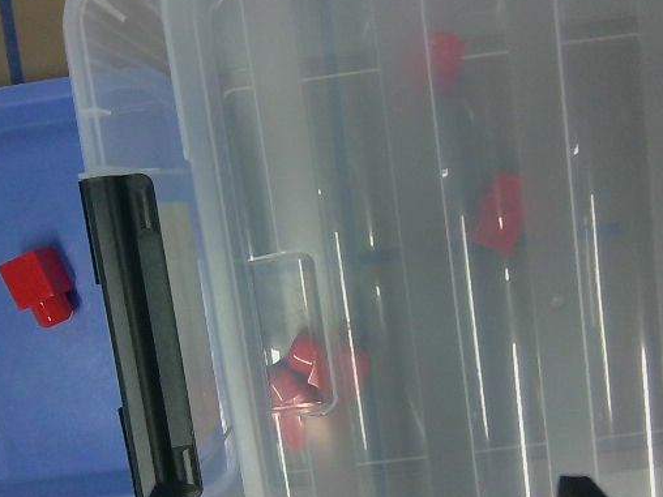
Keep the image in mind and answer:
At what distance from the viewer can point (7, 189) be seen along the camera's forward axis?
468 millimetres

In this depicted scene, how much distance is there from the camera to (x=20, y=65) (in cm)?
46.1

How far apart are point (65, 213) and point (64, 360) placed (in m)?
0.118

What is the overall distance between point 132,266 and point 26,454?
0.948ft

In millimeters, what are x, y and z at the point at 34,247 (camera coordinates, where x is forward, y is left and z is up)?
(472, 233, 1)

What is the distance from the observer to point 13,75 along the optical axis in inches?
18.19

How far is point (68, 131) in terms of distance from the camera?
46.3 cm

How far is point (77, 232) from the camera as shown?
1.541ft

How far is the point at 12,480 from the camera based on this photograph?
489 mm

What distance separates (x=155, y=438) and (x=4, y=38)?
1.111 feet

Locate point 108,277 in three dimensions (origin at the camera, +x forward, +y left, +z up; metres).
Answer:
(0.298, 0.110, -0.014)

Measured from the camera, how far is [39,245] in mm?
472

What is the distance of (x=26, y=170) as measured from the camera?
0.466 meters

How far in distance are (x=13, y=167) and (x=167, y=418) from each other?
27.1cm

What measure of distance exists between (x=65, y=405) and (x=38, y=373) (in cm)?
3.3

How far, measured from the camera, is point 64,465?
488mm

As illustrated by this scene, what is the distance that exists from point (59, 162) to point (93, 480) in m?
0.257

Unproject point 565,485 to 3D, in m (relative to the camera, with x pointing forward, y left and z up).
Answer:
(0.140, -0.055, -0.055)
